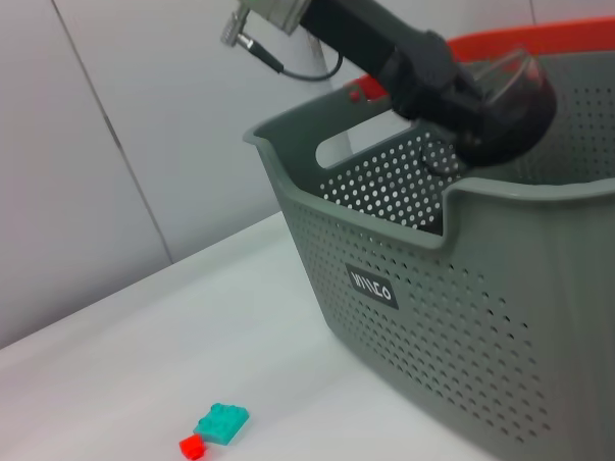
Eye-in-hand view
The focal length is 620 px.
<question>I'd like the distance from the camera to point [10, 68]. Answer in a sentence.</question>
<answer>The z-distance from the camera to point [10, 68] is 0.749m.</answer>
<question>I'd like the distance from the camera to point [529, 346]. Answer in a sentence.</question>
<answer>The z-distance from the camera to point [529, 346] is 0.284m.</answer>
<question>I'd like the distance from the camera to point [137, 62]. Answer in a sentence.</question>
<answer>The z-distance from the camera to point [137, 62] is 0.805m.</answer>
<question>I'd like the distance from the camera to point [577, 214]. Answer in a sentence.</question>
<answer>The z-distance from the camera to point [577, 214] is 0.229m.</answer>
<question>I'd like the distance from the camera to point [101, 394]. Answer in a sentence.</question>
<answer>The z-distance from the camera to point [101, 394] is 0.596m.</answer>
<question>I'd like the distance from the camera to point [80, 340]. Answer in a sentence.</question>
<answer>The z-distance from the camera to point [80, 340] is 0.717m.</answer>
